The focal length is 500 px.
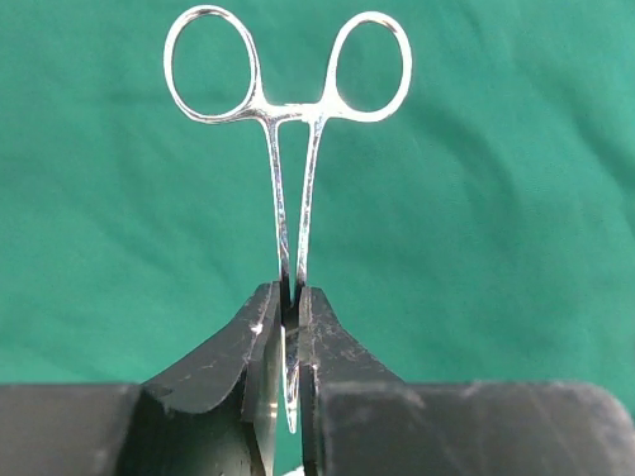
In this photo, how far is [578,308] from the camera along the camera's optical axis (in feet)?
0.833

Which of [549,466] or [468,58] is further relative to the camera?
[468,58]

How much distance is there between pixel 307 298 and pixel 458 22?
14.2cm

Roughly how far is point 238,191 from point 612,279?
19.2cm

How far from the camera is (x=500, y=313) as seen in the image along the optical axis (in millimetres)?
249

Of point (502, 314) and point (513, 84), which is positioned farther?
point (502, 314)

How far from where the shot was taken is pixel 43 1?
0.183 metres

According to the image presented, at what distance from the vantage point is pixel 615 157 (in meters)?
0.231

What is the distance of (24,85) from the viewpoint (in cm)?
19.0

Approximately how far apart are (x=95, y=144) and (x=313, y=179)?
0.299 ft

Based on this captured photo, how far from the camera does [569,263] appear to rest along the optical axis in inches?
9.66

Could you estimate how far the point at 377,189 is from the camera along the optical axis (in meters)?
0.221

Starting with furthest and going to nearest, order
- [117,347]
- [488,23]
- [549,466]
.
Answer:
1. [117,347]
2. [488,23]
3. [549,466]

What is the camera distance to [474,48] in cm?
20.8

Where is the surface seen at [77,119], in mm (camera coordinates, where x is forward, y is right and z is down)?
(196, -96, -48)

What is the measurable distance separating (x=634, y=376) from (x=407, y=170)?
0.585ft

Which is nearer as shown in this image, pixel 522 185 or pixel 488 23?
pixel 488 23

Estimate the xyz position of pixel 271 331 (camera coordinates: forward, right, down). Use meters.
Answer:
(0.117, -0.011, 0.022)

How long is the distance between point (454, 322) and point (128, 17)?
19.8 cm

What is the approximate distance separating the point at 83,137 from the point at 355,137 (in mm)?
112

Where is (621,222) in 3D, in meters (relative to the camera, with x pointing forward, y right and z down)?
(0.242, 0.148, -0.008)

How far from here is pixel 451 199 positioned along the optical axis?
0.227 meters

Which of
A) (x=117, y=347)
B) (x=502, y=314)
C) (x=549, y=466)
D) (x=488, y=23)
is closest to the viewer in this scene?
(x=549, y=466)
